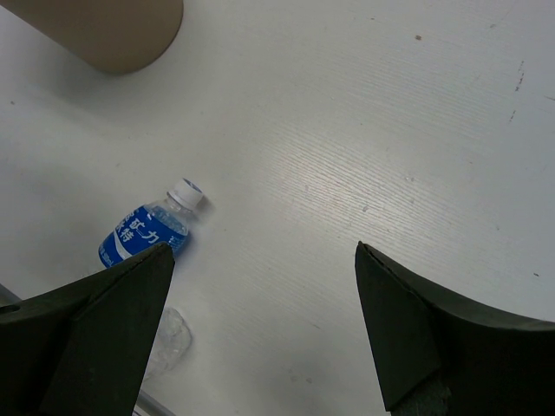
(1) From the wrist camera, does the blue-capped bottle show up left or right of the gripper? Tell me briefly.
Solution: That's left.
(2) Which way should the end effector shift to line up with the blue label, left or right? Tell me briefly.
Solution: For the blue label, it's left.
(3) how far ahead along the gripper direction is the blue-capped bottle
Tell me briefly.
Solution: 122 millimetres in the pointing direction.
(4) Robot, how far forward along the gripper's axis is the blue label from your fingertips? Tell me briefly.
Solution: Something like 110 millimetres.
